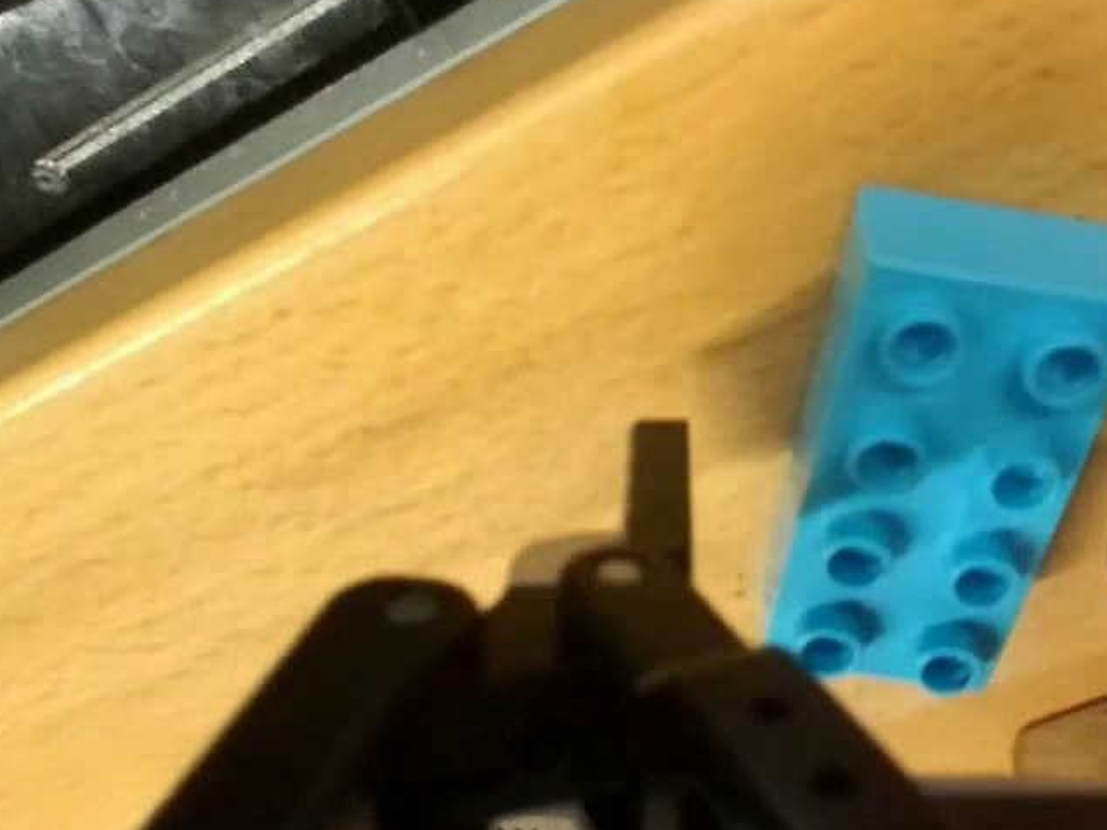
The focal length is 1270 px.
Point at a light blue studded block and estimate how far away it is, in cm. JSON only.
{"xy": [960, 454], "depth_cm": 15.9}
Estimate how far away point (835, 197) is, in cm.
15.9
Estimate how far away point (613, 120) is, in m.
0.154
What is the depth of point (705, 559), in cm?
19.7
